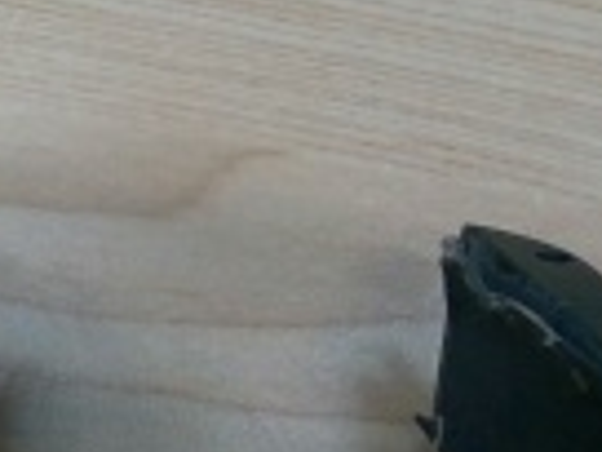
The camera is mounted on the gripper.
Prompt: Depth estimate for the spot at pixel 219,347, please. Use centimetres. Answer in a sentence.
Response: The spot at pixel 219,347 appears at a camera distance of 11.2 cm.

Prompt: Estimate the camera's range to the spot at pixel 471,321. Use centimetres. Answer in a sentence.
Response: The spot at pixel 471,321 lies at roughly 9.1 cm from the camera.

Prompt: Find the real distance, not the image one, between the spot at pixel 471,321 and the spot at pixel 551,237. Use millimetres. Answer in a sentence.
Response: The vector from the spot at pixel 471,321 to the spot at pixel 551,237 has a length of 40 mm.

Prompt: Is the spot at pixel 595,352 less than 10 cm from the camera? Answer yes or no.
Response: yes

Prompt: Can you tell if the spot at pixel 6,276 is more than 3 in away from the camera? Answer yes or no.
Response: yes

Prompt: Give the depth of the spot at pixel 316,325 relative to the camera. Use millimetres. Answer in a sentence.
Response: The range from the camera to the spot at pixel 316,325 is 116 mm.

